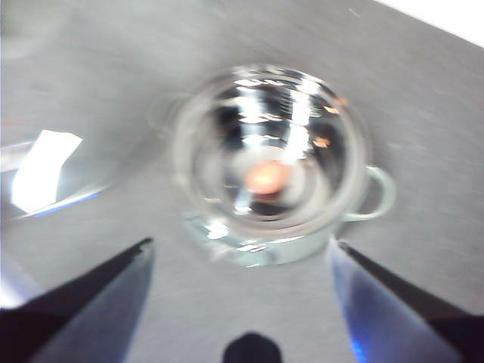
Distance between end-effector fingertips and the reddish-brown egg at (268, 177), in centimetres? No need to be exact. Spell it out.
Thirty-two centimetres.
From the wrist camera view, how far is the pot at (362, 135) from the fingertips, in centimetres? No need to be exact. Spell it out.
Thirty-one centimetres.
